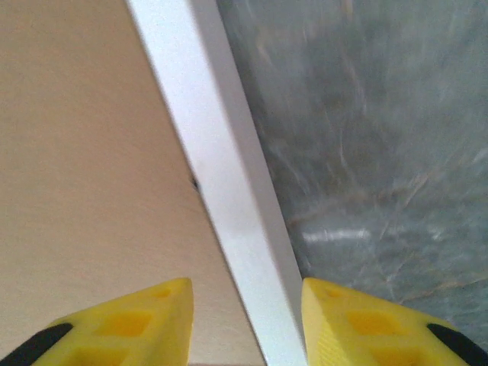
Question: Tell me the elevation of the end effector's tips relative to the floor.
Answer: The tips are 4.0 cm up.

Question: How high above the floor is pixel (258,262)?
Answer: It's 1.7 cm up.

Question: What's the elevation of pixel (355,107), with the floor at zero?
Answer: It's 0.0 cm up.

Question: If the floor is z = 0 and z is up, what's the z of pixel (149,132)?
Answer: Its height is 0.0 cm.

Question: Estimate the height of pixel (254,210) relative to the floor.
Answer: It's 1.8 cm up.

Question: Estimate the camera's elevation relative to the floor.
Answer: It's 11.3 cm up.

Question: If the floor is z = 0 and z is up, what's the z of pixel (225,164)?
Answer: It's 1.7 cm up.

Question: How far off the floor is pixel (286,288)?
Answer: Its height is 1.5 cm.

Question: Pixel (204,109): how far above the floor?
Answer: Its height is 1.6 cm.

